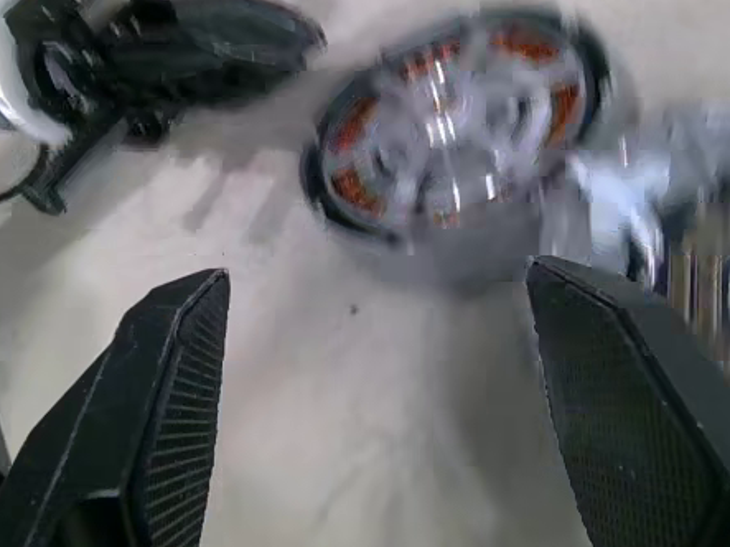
Relative to the spot at 625,376, the spot at 315,381 is further back by 125 mm.
Looking at the spot at 98,10 and the spot at 714,277, the camera sits closer to the spot at 714,277.
The distance from the camera to the spot at 485,79 is 191 mm.
The estimated depth of the spot at 256,289 from the camera is 230 mm.
The image puts the spot at 442,297 at a depth of 198 mm.
The segment joining the spot at 485,79 and the spot at 442,297 has a length of 66 mm.
